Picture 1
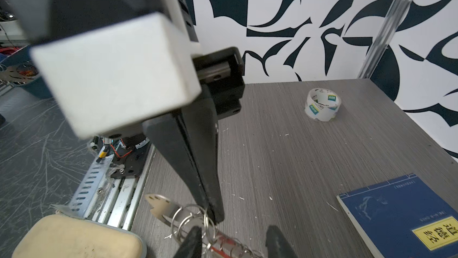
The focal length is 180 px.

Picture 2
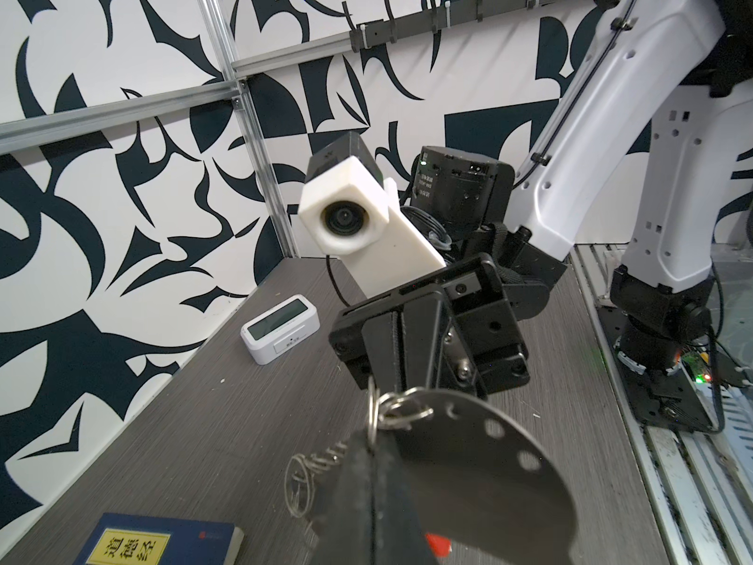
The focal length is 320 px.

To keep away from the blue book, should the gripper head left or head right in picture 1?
left
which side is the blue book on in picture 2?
left
